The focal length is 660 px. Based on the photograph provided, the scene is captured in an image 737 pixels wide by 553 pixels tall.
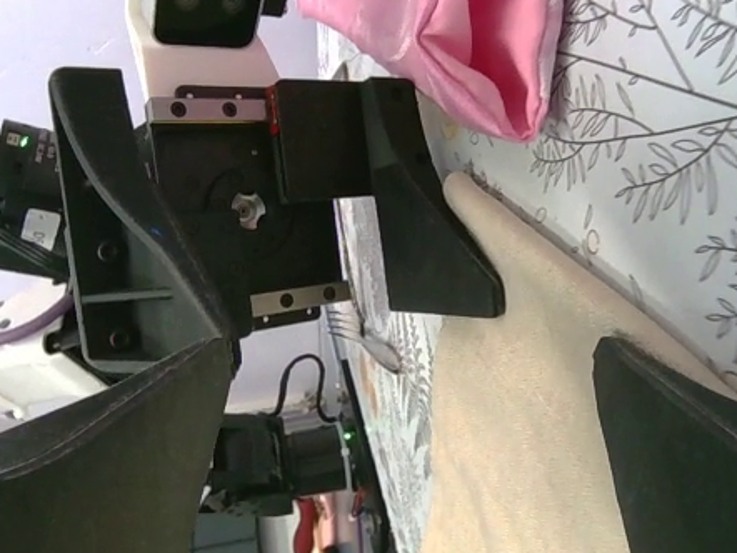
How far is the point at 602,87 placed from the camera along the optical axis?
150 millimetres

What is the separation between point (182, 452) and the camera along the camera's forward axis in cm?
12.2

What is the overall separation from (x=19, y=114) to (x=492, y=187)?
612 millimetres

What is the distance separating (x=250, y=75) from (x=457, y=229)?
0.371 feet

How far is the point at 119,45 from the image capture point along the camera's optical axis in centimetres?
65.7

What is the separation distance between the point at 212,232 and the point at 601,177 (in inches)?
5.96

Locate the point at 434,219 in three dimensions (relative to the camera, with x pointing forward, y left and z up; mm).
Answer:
(240, -24, 21)

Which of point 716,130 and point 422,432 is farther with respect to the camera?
point 422,432

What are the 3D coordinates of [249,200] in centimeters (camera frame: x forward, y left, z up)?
(27.1, 4.8, 3.1)

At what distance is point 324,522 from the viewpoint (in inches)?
40.39

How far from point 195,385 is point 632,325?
96 millimetres

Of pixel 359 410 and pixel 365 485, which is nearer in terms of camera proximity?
pixel 365 485

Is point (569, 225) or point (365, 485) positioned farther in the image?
point (365, 485)

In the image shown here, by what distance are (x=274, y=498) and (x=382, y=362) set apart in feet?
0.686

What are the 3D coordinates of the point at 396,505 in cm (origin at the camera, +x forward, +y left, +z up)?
(47.5, -2.0, -16.6)

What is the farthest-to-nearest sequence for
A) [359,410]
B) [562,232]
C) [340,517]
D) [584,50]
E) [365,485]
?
[340,517] > [359,410] > [365,485] > [562,232] > [584,50]

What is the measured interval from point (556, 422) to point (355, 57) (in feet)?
1.119

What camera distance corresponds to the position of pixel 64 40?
64.5 cm

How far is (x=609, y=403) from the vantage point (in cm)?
13.4

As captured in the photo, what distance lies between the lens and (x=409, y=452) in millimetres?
409

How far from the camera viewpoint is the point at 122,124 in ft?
0.720

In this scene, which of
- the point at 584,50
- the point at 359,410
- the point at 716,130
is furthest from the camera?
the point at 359,410

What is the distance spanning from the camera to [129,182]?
20.9cm
